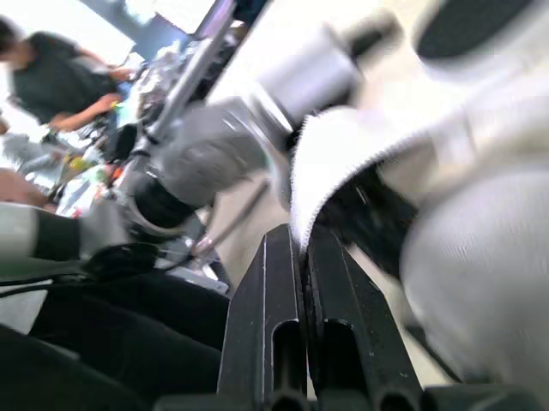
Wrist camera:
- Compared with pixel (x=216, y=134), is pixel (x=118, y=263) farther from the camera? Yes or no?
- yes
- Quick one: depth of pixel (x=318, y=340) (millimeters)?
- 63 mm
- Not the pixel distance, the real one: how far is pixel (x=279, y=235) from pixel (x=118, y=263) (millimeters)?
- 247 mm
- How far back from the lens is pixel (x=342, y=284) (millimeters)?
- 69 mm
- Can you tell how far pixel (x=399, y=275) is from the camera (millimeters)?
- 134 mm
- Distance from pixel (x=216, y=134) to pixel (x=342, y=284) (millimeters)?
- 166 mm
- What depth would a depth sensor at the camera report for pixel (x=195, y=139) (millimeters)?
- 218 mm
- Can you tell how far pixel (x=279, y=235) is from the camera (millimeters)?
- 84 mm
